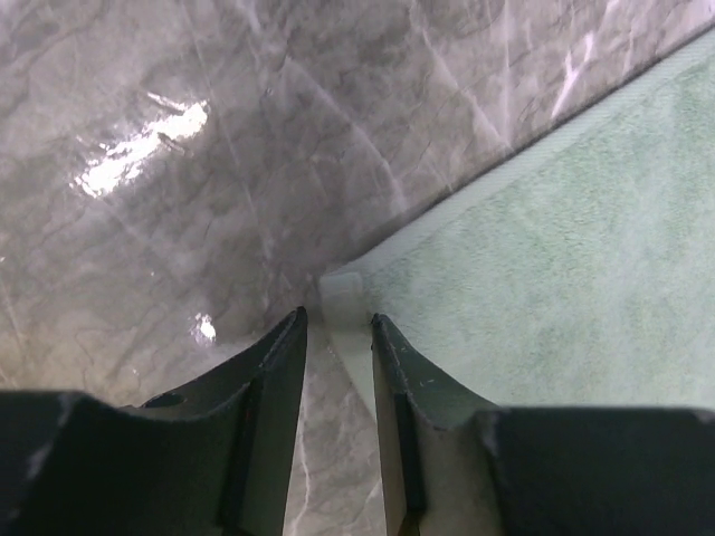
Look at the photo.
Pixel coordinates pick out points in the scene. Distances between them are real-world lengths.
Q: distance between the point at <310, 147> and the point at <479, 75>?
0.058 m

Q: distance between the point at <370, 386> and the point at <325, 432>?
0.027 m

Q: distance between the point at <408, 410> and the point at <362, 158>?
0.087 m

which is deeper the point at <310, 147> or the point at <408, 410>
the point at <310, 147>

